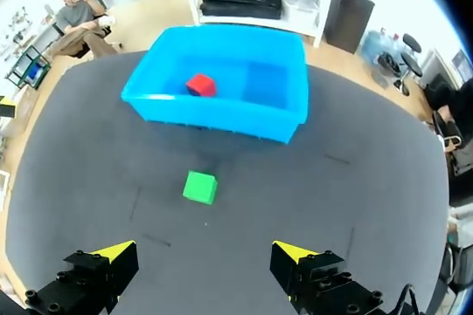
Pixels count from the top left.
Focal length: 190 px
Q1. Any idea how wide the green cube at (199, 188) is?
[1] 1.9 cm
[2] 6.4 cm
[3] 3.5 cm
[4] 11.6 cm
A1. [3]

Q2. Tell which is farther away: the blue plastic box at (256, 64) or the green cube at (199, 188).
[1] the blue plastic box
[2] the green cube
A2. [1]

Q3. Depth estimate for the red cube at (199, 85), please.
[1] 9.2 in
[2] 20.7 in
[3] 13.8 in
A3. [1]

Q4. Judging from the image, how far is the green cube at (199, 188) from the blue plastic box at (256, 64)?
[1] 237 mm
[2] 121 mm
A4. [1]

